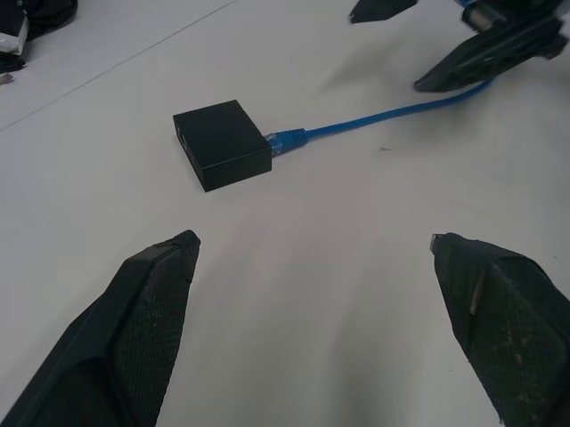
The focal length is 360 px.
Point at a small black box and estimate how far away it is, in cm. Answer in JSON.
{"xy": [224, 146], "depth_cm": 20.7}
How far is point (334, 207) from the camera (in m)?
0.202
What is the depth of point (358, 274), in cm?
17.5
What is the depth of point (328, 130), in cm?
23.7
